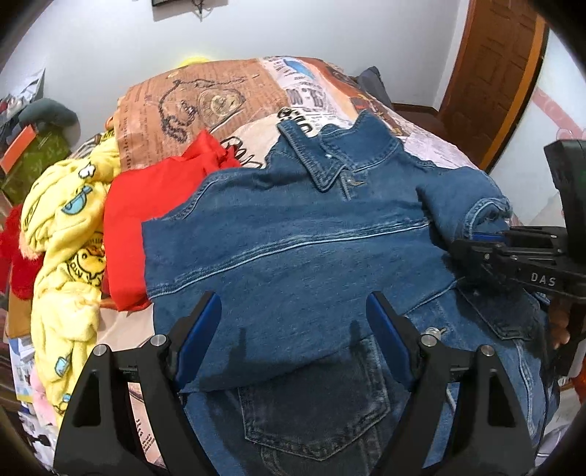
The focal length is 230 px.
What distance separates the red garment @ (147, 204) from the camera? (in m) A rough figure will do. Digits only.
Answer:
0.27
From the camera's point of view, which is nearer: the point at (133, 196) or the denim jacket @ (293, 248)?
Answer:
denim jacket @ (293, 248)
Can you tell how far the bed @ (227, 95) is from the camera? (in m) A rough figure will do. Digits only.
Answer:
0.46
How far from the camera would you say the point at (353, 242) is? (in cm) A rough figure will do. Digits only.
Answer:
20
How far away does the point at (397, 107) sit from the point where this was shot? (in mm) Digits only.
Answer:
1578
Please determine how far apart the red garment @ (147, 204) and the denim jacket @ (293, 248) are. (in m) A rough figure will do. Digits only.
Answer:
0.22
